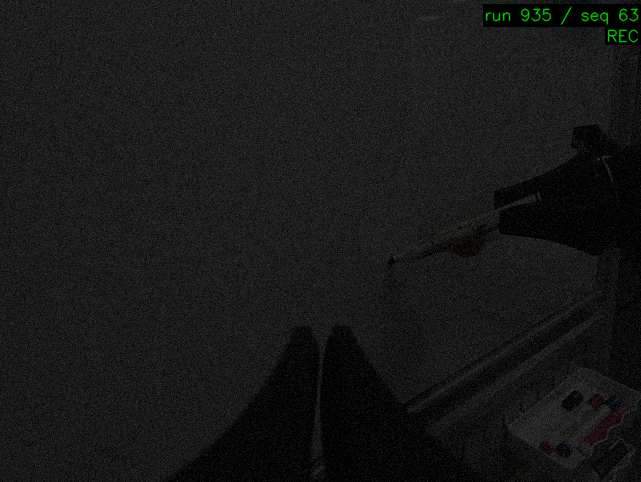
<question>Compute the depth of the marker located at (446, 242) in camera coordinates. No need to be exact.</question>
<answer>390 mm</answer>
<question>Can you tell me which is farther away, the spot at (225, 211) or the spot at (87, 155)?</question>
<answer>the spot at (225, 211)</answer>
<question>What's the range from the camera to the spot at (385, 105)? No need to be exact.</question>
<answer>391 mm</answer>
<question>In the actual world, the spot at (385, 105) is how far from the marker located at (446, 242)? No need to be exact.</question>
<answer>118 mm</answer>
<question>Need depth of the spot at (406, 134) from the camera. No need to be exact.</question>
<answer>411 mm</answer>
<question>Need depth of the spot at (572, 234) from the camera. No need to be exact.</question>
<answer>349 mm</answer>
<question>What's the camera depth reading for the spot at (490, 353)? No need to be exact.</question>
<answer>556 mm</answer>
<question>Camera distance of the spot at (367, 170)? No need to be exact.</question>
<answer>390 mm</answer>
